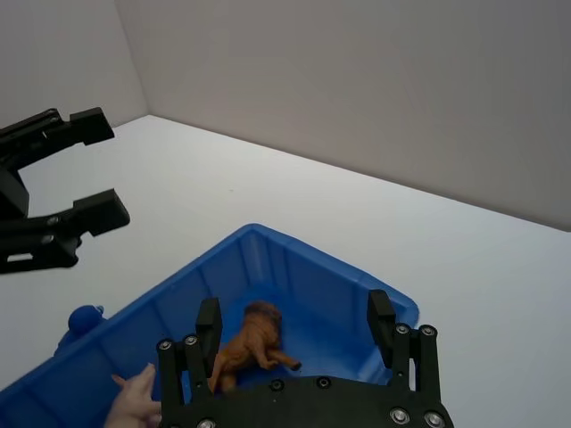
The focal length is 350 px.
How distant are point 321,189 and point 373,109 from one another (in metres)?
0.135

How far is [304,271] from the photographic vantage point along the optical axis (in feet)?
1.037

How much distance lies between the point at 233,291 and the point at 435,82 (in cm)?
33.8

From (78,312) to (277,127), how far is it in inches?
17.19

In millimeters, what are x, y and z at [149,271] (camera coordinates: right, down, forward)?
(-160, 68, 419)

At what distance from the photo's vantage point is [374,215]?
46.3cm

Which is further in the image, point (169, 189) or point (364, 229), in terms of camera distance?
point (169, 189)

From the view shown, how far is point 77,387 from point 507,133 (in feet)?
1.581

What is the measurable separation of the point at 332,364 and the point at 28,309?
336 mm

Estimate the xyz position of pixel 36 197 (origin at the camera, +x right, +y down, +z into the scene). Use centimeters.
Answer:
(-42.6, -2.9, 60.1)

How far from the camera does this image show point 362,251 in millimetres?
410

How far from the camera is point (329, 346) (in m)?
0.306

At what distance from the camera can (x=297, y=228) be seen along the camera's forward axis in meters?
0.458

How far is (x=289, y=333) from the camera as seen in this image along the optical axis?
322 millimetres

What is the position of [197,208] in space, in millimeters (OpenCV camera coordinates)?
(-126, -9, 519)

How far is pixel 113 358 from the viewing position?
0.271 metres

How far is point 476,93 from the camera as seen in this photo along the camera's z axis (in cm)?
39.6

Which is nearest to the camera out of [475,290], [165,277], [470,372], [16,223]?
[16,223]

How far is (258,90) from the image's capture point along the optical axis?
2.008 feet

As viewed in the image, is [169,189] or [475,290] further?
[169,189]

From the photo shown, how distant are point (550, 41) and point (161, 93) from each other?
0.731 metres

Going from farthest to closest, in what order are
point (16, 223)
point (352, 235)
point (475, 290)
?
point (352, 235)
point (475, 290)
point (16, 223)

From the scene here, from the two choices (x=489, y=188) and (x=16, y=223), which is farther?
(x=489, y=188)
